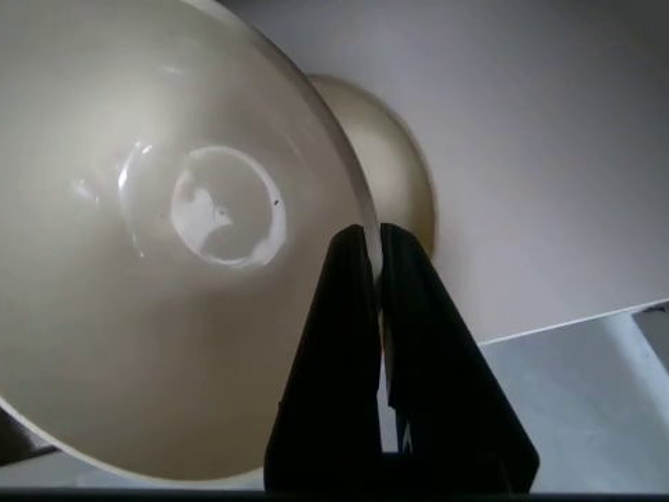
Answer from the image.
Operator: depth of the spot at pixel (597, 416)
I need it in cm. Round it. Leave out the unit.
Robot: 45
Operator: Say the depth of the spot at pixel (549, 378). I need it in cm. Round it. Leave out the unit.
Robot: 47
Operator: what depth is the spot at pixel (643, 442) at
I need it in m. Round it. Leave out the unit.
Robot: 0.43
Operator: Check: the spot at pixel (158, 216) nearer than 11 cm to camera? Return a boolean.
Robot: false
